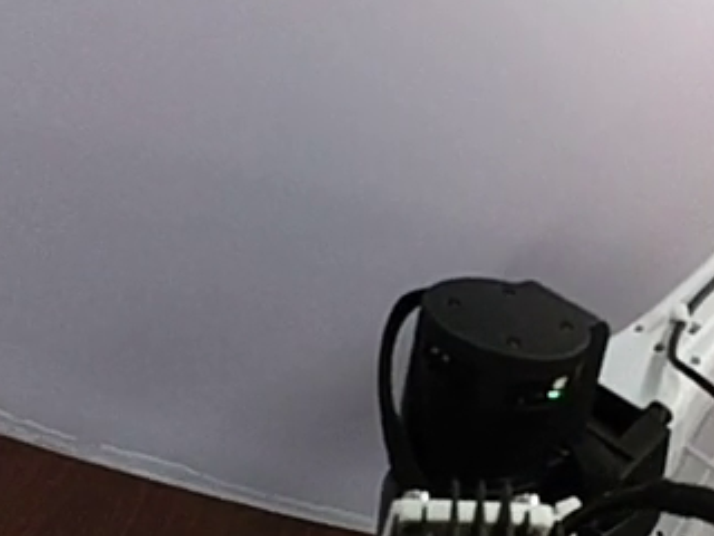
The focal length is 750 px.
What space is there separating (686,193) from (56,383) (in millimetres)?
672

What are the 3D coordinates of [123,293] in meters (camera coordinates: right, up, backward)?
(-0.236, -0.023, -0.735)

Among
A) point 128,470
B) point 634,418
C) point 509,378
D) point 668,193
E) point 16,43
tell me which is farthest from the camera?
point 128,470

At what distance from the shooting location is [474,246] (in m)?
0.67

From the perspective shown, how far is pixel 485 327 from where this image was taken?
0.23 metres

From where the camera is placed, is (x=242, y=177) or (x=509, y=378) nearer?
(x=509, y=378)

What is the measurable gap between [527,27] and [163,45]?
32.3 cm

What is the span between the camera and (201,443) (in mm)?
774

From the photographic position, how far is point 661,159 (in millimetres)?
620

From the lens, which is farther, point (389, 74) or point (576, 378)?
point (389, 74)

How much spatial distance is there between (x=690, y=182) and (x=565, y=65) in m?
0.15

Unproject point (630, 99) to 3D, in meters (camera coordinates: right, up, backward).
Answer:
(0.232, 0.150, -0.609)

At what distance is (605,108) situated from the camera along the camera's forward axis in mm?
615

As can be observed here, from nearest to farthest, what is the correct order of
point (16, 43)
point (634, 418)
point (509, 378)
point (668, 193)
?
point (509, 378) < point (634, 418) < point (668, 193) < point (16, 43)

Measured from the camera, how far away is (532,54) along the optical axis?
0.61 m

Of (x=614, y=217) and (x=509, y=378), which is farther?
(x=614, y=217)

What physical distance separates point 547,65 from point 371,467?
0.43 m

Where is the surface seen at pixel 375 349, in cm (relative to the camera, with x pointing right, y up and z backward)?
(1.8, -7.8, -71.4)

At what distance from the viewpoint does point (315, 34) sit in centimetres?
63.4

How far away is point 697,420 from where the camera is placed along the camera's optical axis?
31.7 cm

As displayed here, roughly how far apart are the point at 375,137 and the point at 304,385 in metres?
0.25

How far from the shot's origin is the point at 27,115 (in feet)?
2.28

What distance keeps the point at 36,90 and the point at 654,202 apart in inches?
23.42
